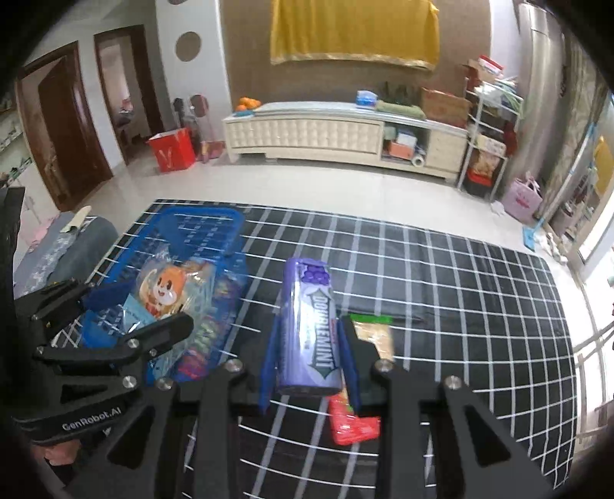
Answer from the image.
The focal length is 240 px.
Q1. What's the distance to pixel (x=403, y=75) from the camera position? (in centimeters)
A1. 117.2 centimeters

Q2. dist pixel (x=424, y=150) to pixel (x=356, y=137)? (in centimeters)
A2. 47.6 centimeters

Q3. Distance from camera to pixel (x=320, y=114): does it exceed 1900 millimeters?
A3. No

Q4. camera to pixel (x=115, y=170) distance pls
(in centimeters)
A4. 205.4 centimeters

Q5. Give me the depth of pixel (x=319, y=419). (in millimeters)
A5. 244 millimeters

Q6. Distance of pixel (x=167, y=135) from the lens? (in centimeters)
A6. 147.5 centimeters

